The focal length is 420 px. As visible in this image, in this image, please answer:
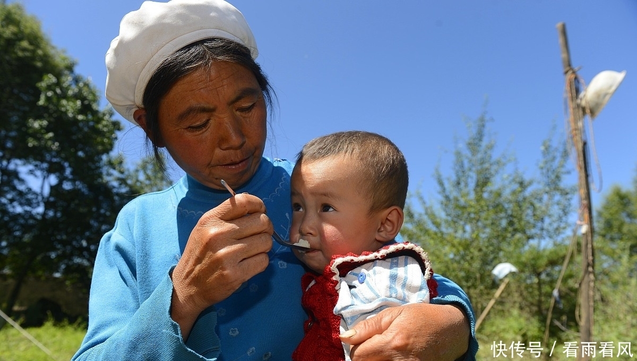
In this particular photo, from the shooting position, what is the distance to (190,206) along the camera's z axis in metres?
1.72

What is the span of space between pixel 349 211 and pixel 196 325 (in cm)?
65

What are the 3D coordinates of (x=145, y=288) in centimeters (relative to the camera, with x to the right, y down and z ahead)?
(-61, 38, 148)

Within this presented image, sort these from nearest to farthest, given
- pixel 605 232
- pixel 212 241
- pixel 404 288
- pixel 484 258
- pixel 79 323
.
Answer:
pixel 212 241, pixel 404 288, pixel 484 258, pixel 79 323, pixel 605 232

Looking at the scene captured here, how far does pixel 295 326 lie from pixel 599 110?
5.68 meters

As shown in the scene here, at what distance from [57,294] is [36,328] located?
4087 mm

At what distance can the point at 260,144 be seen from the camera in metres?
1.65

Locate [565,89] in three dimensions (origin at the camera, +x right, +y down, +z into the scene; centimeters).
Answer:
(335, -124, 574)

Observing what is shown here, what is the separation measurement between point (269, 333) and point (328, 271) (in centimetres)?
30

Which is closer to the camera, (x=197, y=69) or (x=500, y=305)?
(x=197, y=69)

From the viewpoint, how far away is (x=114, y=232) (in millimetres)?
1666

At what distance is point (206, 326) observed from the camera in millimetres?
1229

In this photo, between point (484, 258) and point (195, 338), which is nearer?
point (195, 338)

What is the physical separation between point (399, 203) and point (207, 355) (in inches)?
35.8

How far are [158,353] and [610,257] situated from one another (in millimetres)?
9386

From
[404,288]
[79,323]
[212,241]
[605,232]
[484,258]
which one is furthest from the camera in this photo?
[605,232]

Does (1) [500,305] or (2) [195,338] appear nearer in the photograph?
(2) [195,338]

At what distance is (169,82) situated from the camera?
60.0 inches

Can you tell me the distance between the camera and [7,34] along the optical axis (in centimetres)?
1577

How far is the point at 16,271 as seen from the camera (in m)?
17.1

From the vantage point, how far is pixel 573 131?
5605mm

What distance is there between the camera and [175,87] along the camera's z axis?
1526mm

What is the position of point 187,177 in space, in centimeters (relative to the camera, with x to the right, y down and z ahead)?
(-57, -1, 185)
